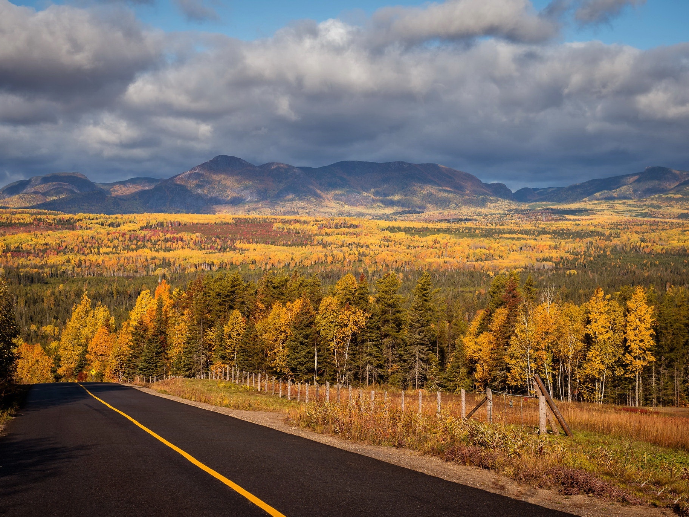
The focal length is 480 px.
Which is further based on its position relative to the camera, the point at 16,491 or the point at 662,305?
the point at 662,305

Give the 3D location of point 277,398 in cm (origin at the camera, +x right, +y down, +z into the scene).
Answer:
(-454, 951, 3235)

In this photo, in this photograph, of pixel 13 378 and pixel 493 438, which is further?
pixel 13 378

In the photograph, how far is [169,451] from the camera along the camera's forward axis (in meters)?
11.9

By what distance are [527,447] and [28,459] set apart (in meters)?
11.8

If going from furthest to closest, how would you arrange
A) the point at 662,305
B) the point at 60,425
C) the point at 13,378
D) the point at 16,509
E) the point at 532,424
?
the point at 662,305 → the point at 13,378 → the point at 532,424 → the point at 60,425 → the point at 16,509

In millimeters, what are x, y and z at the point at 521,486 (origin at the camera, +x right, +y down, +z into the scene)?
(3570, 4625, 9818)

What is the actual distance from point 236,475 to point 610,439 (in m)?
16.6

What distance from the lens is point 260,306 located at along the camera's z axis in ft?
231

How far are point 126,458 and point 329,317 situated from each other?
50.8 metres

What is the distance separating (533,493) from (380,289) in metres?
56.9

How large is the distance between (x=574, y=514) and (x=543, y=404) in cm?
675

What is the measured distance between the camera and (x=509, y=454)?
37.9ft

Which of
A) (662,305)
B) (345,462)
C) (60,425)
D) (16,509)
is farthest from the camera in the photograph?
(662,305)

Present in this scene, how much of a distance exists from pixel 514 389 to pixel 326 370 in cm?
2753

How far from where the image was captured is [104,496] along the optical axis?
8088 mm

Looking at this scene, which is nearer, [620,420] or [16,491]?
[16,491]

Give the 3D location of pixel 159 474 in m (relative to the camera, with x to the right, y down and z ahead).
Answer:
(-3.72, 4.35, 9.55)

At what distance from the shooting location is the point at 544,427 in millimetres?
14230

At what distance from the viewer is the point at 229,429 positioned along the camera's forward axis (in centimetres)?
1657

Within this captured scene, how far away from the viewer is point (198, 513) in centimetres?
713

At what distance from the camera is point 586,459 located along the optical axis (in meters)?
11.3

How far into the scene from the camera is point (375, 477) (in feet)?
32.0
